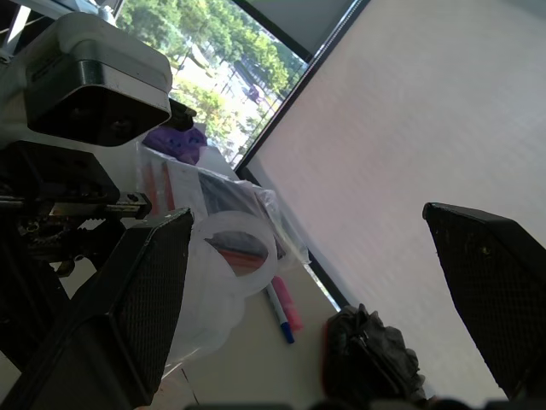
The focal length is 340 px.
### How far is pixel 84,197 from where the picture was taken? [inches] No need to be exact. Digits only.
6

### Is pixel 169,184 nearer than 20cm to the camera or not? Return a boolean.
false

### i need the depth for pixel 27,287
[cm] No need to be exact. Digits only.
12

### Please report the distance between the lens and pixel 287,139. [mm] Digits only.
896

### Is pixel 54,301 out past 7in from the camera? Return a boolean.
false

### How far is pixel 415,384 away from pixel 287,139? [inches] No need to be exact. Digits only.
24

